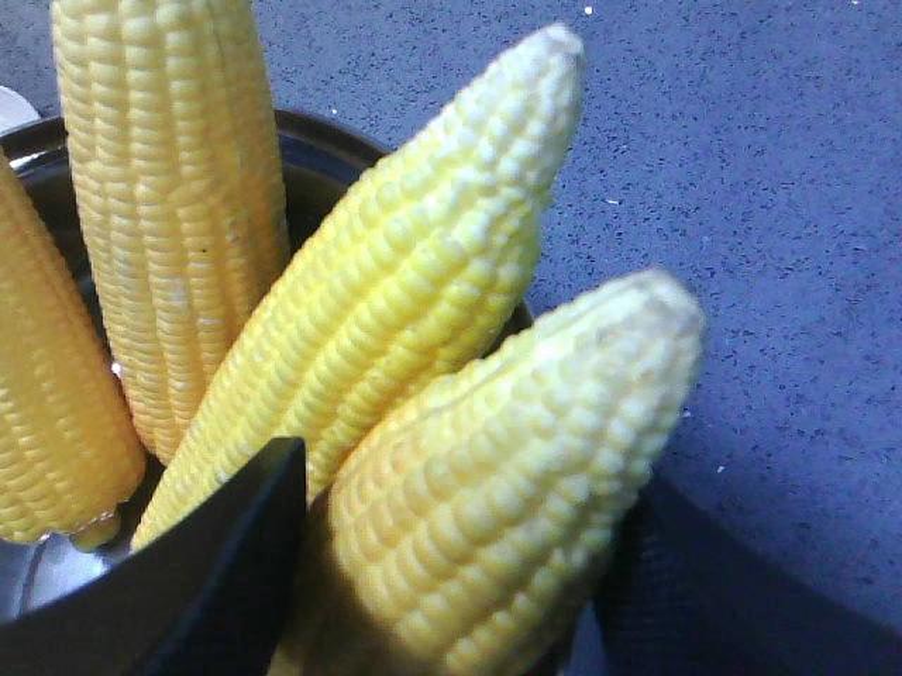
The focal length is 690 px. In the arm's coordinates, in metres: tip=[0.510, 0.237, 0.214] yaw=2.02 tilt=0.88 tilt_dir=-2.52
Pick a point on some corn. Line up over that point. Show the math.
Corn: pixel (164, 88)
Spot straight below the gripper: (457, 492)
Offset right in the image ~ -0.051 m
Offset up in the image ~ 0.071 m
Image right, in the arm's axes = (cos(yaw), sin(yaw)) = (cos(2.02), sin(2.02)) = (-0.434, 0.901)
Image up, in the arm's axes = (-sin(yaw), cos(yaw)) = (-0.901, -0.434)
Move = offset right * image right + offset up * image up = -0.051 * (-0.434, 0.901) + 0.071 * (-0.901, -0.434) = (-0.042, -0.077) m
New position = tip + move = (0.510, 0.237) + (-0.042, -0.077) = (0.468, 0.160) m
Length of the move = sqrt((-0.042)**2 + (-0.077)**2) = 0.088 m
Lined up already (within 0.02 m)? 0.088 >= 0.02, so no
